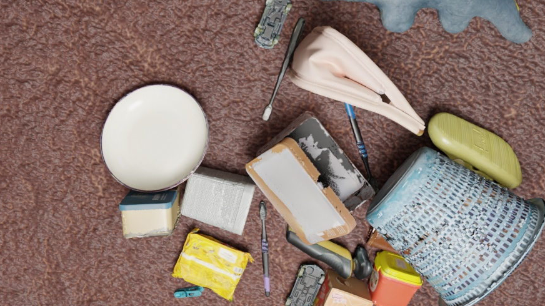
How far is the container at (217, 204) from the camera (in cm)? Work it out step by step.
Edge pixels: (185, 188), (250, 207)
Real size ≈ 11.9 cm
Size in pixels = sqrt((250 - 185)^2 + (207 - 188)^2) = 68 px
Focal length ≈ 570 px
Depth = focal length * real size / size in pixels = 570 * 11.9 / 68 = 99.8 cm
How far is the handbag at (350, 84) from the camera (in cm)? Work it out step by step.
Edge pixels: (289, 72), (424, 126)
Real size ≈ 22.6 cm
Size in pixels = sqrt((424 - 289)^2 + (126 - 72)^2) = 145 px
Depth = focal length * real size / size in pixels = 570 * 22.6 / 145 = 88.8 cm
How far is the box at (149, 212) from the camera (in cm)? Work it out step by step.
Edge pixels: (119, 208), (179, 208)
Real size ≈ 10.2 cm
Size in pixels = 179 - 119 = 60 px
Depth = focal length * real size / size in pixels = 570 * 10.2 / 60 = 96.9 cm
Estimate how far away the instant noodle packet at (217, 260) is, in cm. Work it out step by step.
Edge pixels: (181, 250), (240, 278)
Real size ≈ 12.0 cm
Size in pixels = sqrt((240 - 181)^2 + (278 - 250)^2) = 65 px
Depth = focal length * real size / size in pixels = 570 * 12.0 / 65 = 105.2 cm
